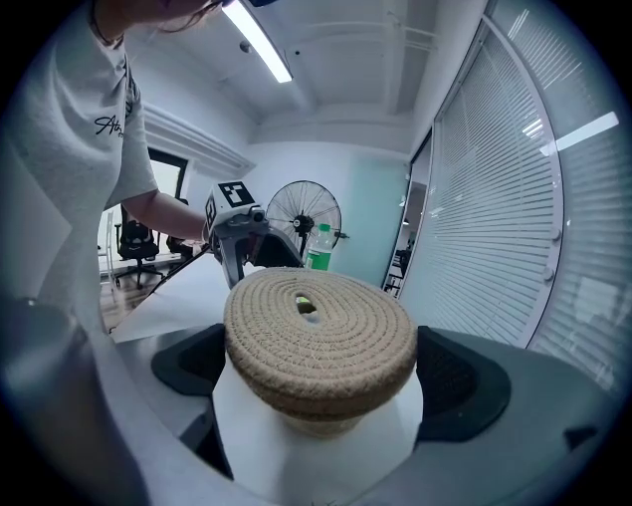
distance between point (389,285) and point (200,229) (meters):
2.42
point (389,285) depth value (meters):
2.18
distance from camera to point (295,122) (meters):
2.33
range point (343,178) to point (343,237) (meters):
0.91
